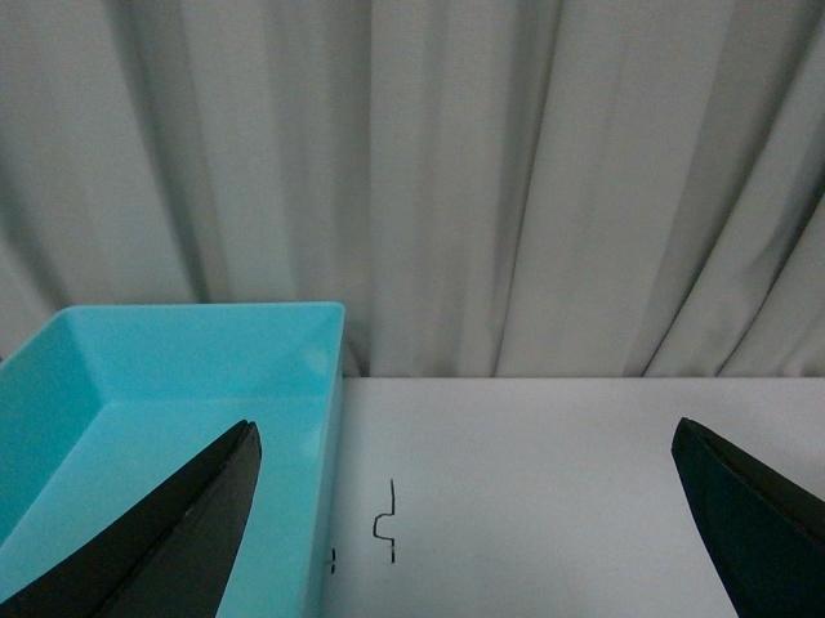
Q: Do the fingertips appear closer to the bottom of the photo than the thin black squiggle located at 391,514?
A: No.
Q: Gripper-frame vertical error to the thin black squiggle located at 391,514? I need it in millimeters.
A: It's 255 mm down.
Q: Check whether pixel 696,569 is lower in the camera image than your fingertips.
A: Yes.
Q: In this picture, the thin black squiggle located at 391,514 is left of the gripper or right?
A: left
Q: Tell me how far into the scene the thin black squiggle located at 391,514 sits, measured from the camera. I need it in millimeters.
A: It's about 389 mm away.
